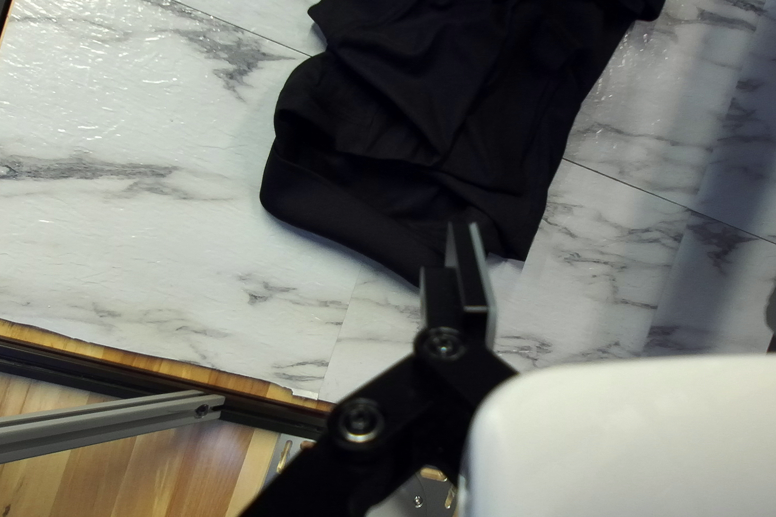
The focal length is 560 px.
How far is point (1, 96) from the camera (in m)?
0.402
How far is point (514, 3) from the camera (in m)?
0.465
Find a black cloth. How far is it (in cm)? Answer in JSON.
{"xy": [476, 29], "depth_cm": 45.4}
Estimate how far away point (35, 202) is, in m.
0.416
